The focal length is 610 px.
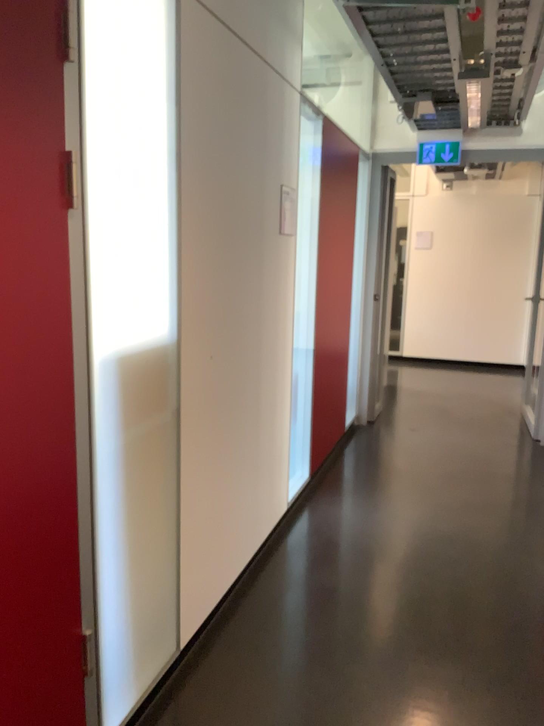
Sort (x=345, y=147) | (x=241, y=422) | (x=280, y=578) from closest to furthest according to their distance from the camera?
(x=241, y=422)
(x=280, y=578)
(x=345, y=147)

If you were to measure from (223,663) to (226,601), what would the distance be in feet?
1.21

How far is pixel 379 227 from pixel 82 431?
157 inches

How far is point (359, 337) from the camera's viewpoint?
4.87m

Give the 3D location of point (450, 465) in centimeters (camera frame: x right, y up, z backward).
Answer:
(121, -71, -414)

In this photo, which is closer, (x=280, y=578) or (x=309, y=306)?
(x=280, y=578)

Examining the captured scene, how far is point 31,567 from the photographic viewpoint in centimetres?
131

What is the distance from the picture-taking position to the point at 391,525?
3.23m

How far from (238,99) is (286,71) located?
66cm

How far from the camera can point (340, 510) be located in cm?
340

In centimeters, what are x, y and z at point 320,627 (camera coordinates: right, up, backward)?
(18, -102, -234)

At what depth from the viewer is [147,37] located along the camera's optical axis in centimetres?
160

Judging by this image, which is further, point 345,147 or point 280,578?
point 345,147

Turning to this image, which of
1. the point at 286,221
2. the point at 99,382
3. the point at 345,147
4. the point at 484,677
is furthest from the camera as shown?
the point at 345,147

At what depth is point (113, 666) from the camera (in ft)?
5.49

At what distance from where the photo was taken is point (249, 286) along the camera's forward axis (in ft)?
8.10

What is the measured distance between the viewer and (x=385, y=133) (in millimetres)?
4719

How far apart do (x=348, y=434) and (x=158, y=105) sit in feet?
11.6

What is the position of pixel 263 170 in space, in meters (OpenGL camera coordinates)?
(-0.04, 0.79, -2.52)

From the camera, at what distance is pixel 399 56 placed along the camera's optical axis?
110 inches

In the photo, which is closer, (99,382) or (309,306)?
(99,382)

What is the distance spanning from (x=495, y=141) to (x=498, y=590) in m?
3.04

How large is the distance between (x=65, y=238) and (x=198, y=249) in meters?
0.69
